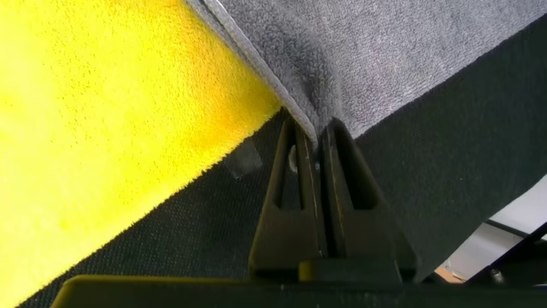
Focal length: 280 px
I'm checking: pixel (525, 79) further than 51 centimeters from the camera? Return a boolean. False
